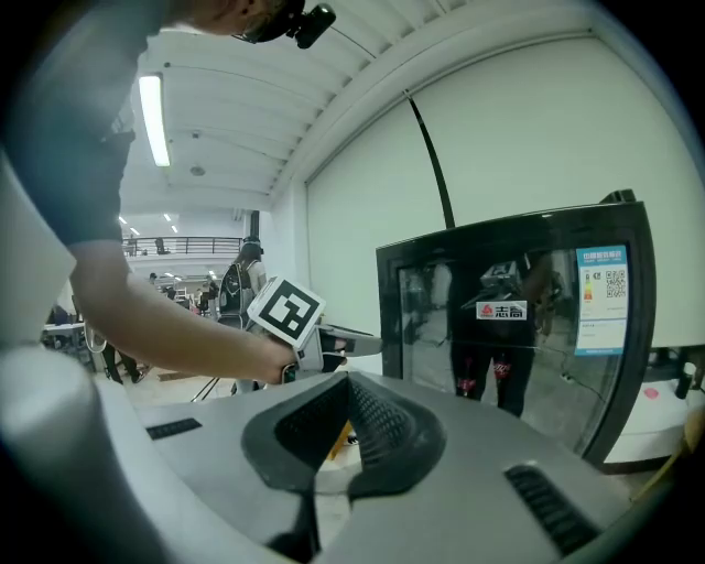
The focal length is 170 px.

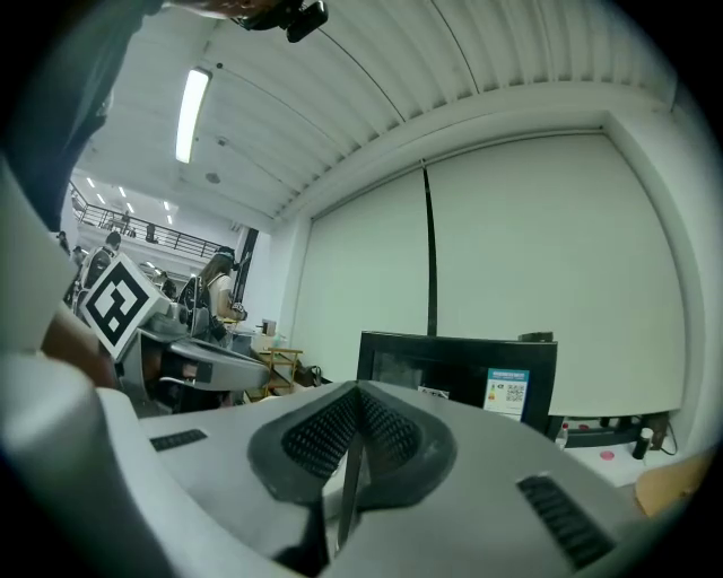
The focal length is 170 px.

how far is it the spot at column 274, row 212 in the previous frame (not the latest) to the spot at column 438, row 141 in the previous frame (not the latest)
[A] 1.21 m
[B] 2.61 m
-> B
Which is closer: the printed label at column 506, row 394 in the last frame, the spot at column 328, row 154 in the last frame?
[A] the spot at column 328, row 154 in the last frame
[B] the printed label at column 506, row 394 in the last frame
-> B
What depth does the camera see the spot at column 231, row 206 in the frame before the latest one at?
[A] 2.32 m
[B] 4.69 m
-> A
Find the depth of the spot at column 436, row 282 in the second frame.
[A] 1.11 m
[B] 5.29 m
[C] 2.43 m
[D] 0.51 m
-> A
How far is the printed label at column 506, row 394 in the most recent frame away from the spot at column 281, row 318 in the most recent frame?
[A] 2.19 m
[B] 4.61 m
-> A
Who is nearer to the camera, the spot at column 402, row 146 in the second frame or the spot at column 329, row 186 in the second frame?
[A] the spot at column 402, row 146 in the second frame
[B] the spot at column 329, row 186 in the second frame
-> A
